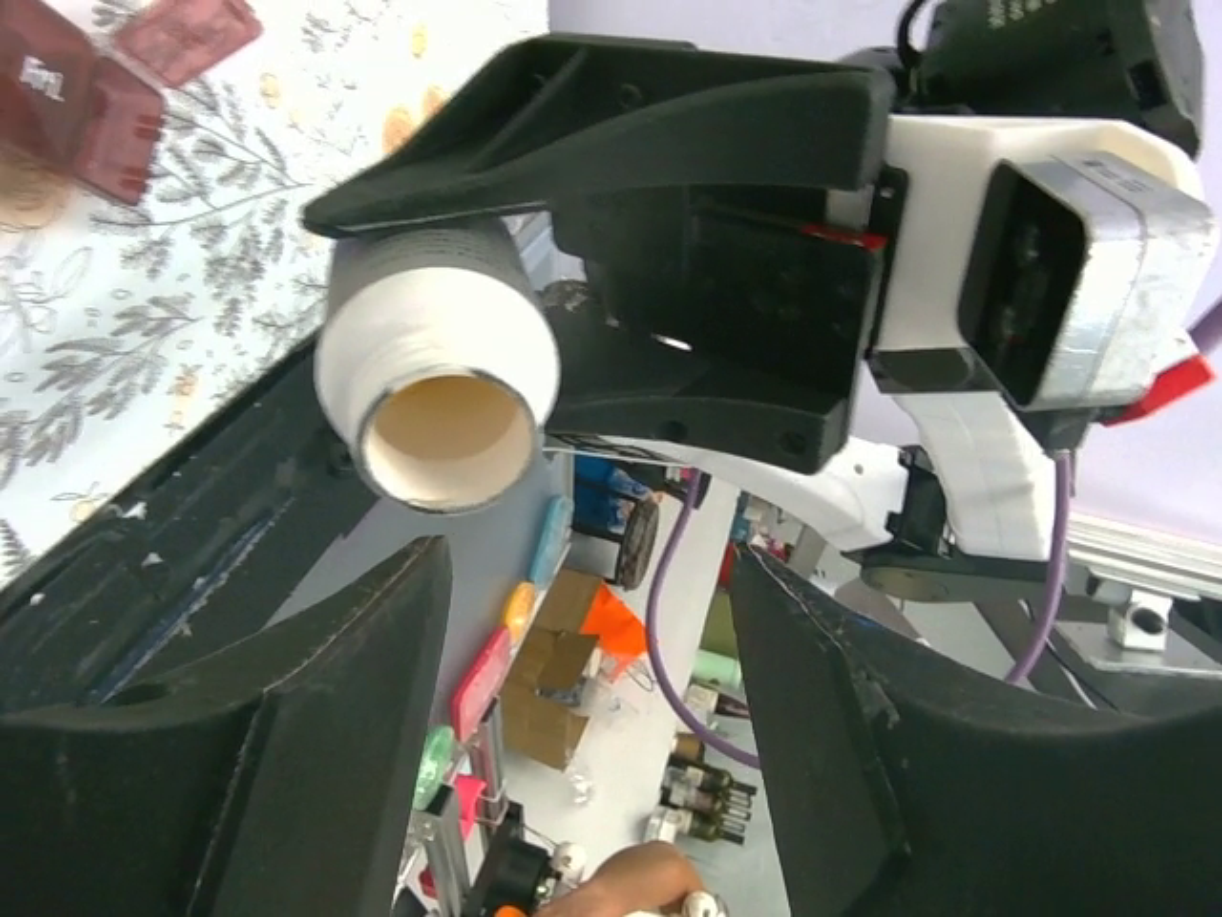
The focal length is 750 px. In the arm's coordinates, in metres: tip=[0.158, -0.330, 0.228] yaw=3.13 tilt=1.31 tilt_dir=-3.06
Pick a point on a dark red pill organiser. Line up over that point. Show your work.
Dark red pill organiser: at (79, 113)
Going straight down, the gripper lands at: (449, 525)
Offset right in the picture ≈ 0.089 m, ignoring height (the point only appears left of the landing spot because of the viewpoint)
Offset up in the picture ≈ 0.039 m
Picture right, in the arm's axes = (cos(yaw), sin(yaw)) = (cos(3.13), sin(3.13)) = (-1.000, 0.012)
Picture up, in the arm's axes = (-sin(yaw), cos(yaw)) = (-0.012, -1.000)
Move = offset right × picture right + offset up × picture up = 0.089 × (-1.000, 0.012) + 0.039 × (-0.012, -1.000) = (-0.089, -0.038) m
Goal = tip + move = (0.158, -0.330) + (-0.089, -0.038) = (0.069, -0.368) m
Distance to move = √((-0.089)² + (-0.038)²) = 0.097 m
Already lined up (within 0.02 m)? 0.097 ≥ 0.02, so no
